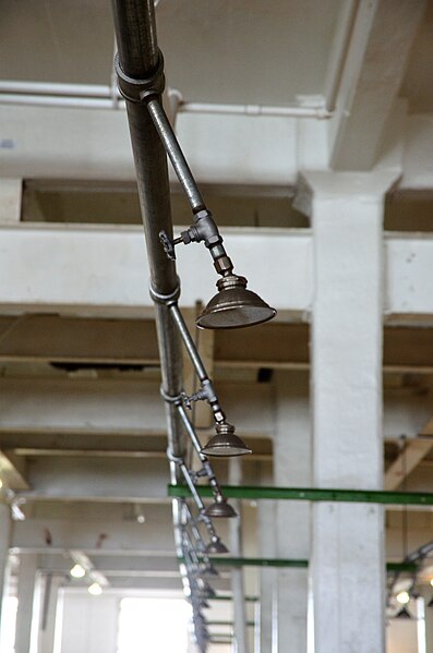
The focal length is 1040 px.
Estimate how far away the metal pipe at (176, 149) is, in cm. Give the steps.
Edges: (151, 99), (200, 211)
Actual size ≈ 37.7 cm
Size in the image = √((200 - 151)² + (211 - 99)²) = 122 px
Depth = focal length · actual size / size in the image = 1040 · 37.7 / 122 = 321.4 cm
